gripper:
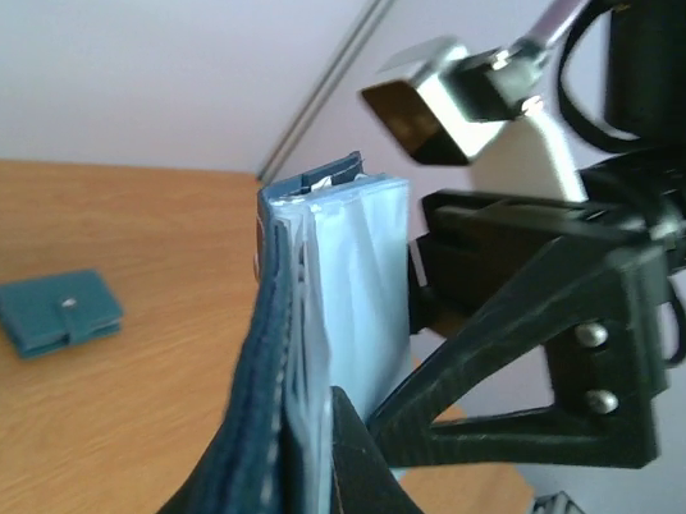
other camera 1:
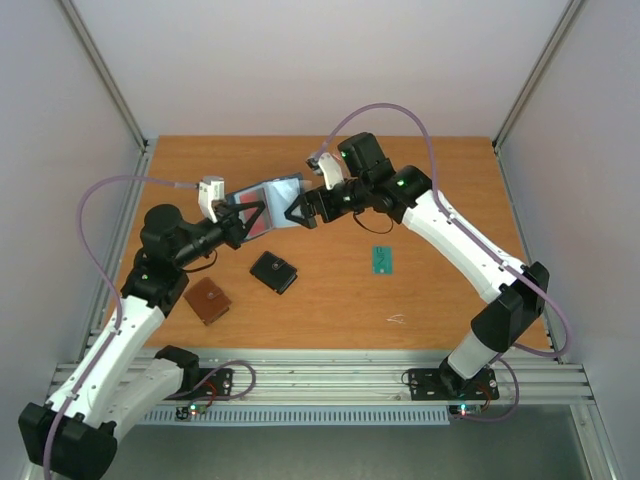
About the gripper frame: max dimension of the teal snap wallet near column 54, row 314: 4 inches
